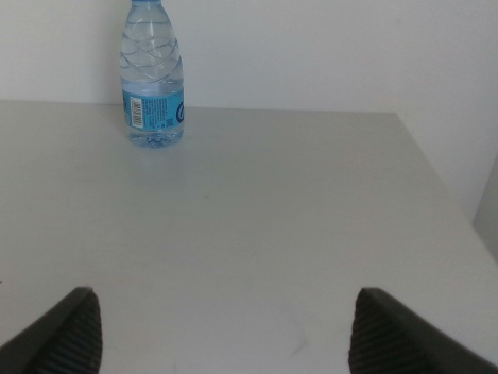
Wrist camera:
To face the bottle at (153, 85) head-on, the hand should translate 59 mm to the left and 6 mm up.
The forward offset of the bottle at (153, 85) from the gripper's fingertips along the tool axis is 401 mm.
